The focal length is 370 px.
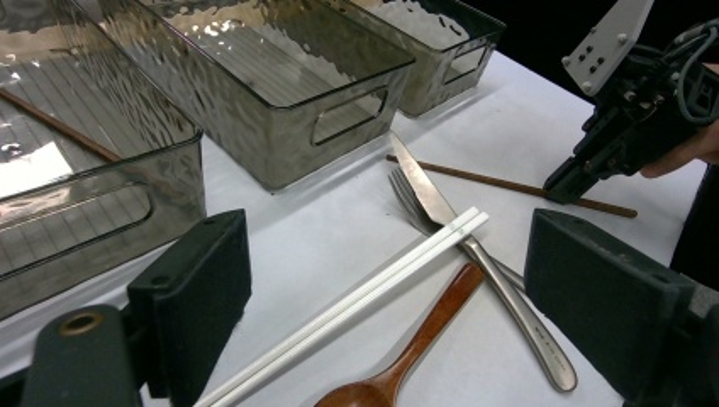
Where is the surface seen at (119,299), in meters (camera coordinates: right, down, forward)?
(-0.132, 0.053, 0.202)

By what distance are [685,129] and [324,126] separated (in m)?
0.27

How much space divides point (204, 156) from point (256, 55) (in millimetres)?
172

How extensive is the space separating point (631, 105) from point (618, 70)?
0.03 meters

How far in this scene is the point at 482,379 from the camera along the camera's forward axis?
217 mm

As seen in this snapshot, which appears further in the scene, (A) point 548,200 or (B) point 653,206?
(B) point 653,206

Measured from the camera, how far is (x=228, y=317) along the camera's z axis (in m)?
0.08

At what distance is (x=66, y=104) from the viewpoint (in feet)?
0.96

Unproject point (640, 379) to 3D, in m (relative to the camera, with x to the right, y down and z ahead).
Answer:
(0.050, 0.031, 0.065)

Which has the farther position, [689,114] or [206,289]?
[689,114]

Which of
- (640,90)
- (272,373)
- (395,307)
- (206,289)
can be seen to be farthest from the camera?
(640,90)

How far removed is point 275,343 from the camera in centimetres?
20.6

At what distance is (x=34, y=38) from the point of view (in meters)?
0.32

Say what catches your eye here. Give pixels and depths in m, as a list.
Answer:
- brown chopstick [58,128]: 0.269 m
- wooden spoon [424,331]: 0.222 m
- knife [441,204]: 0.288 m

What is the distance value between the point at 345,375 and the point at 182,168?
0.14m

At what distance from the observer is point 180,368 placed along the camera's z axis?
6.6 centimetres

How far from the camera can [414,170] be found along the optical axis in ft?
1.00

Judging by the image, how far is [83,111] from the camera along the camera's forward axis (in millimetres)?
291
